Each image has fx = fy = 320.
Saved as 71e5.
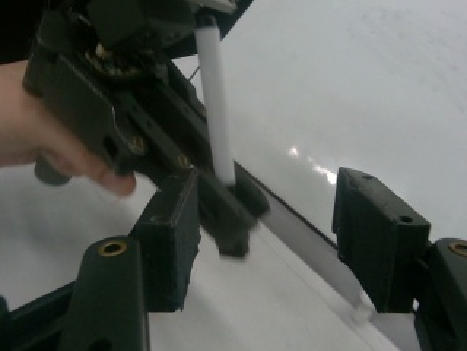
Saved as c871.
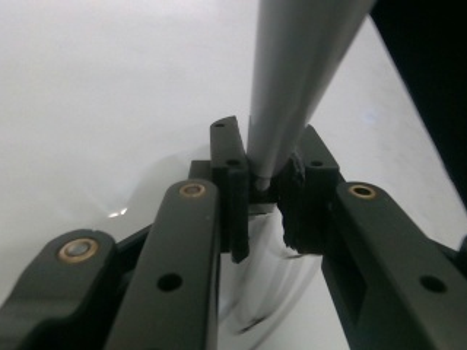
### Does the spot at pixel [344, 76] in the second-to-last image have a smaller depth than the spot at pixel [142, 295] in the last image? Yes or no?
No

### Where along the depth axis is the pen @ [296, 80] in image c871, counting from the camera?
Approx. 52 mm

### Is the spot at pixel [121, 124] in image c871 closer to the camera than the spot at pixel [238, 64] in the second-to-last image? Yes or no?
Yes

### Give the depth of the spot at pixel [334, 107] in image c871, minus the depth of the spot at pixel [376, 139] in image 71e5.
-61 mm

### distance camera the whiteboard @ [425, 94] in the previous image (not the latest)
Approx. 234 mm

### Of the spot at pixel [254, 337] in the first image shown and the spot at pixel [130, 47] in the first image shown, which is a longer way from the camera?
The spot at pixel [254, 337] in the first image shown

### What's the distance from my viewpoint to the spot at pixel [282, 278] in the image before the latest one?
Approx. 239 mm

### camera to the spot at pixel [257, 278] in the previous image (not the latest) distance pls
Approx. 238 mm

